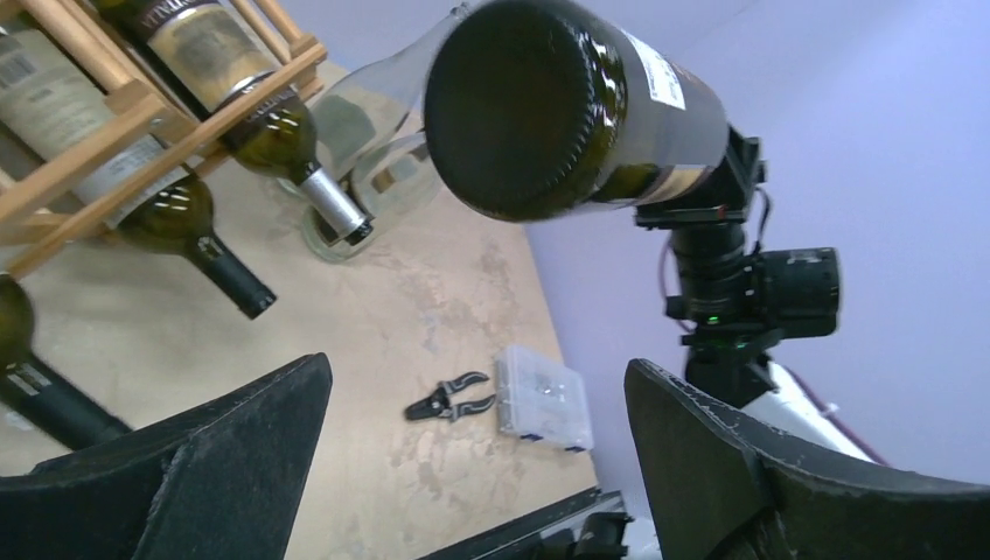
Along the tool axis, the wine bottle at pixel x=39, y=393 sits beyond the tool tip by 6.2cm.
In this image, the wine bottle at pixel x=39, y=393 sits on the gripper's left.
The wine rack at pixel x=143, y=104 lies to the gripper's left.
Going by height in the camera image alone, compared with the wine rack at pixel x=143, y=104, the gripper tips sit lower.
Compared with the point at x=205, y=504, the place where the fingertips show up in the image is higher.
